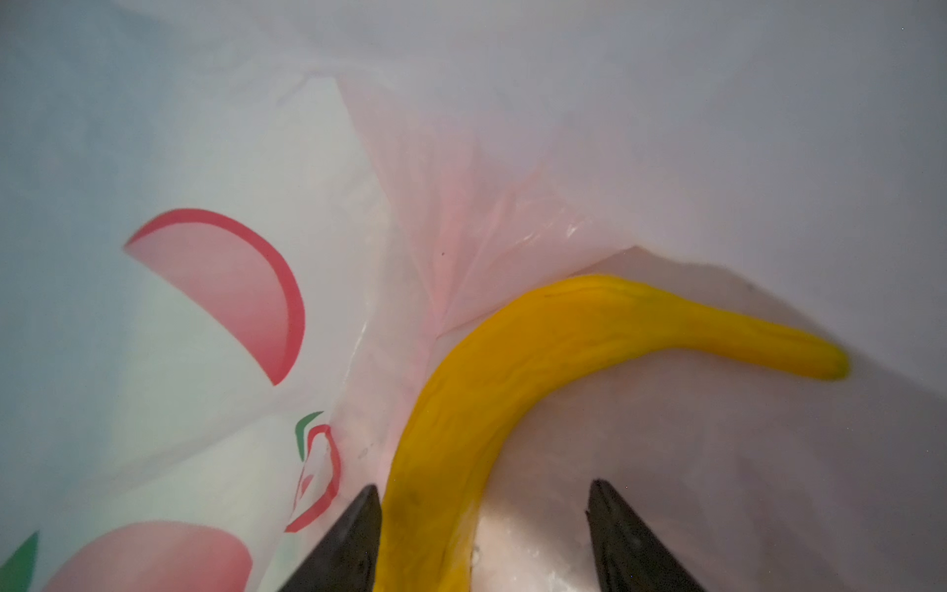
Q: What side-to-side motion aligns the claw with the plastic bag located at (718, 144) in centimetres?
A: right by 7.0
Q: Distance from the jaw tips to the plastic bag located at (718, 144) along the approach axis in centimetres?
A: 4.4
Q: Does the robot need to move its hand up or down, as its camera sees things, to point at the plastic bag located at (718, 144)?
A: up
